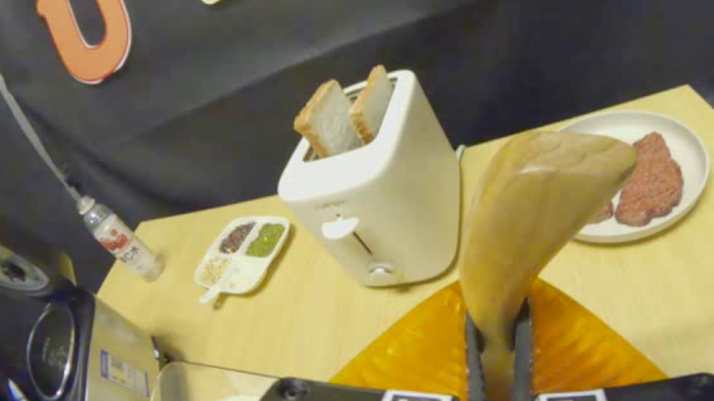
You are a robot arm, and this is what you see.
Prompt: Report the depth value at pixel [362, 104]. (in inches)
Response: 15.1 in

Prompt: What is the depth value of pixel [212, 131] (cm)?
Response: 77.7 cm

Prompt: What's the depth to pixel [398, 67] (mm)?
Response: 608 mm

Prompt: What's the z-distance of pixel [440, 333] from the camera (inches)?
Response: 4.5 in

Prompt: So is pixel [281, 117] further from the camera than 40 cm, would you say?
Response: yep

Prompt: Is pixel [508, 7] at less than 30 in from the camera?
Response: yep

